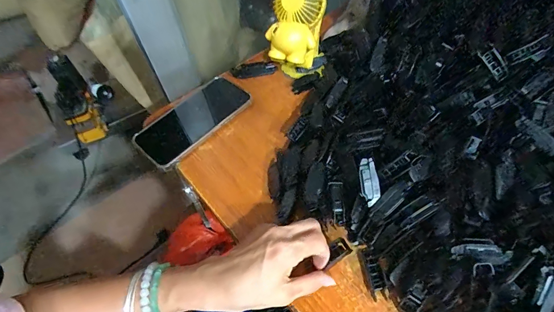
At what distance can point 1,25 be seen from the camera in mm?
1770

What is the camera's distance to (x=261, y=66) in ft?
1.678

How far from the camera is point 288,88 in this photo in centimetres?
49.8

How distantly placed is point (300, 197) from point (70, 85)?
1150mm

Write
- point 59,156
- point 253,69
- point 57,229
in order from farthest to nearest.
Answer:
point 59,156 > point 57,229 > point 253,69

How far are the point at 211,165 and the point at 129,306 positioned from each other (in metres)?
0.184

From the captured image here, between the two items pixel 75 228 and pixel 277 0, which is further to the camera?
pixel 75 228

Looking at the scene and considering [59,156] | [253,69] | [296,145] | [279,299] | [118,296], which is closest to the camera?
[279,299]

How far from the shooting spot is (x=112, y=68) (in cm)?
60.9

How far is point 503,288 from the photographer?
0.271m

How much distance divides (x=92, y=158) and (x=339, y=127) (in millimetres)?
1182

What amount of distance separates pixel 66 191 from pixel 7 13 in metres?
1.186

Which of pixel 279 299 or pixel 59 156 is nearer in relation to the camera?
pixel 279 299

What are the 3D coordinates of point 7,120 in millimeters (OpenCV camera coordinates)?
(-1284, -169, 1511)

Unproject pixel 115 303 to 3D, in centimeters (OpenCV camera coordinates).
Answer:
(-15.8, 14.4, 31.0)

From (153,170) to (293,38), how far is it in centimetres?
94.3

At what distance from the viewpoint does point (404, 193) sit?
31.4 cm

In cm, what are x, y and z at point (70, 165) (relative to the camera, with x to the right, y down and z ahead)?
(-81.8, 3.9, 126.0)

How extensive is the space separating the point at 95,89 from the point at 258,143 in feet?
3.062

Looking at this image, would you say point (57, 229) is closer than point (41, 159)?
Yes

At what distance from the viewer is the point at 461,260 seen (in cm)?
28.5

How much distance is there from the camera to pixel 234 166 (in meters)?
0.422

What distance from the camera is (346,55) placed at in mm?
470
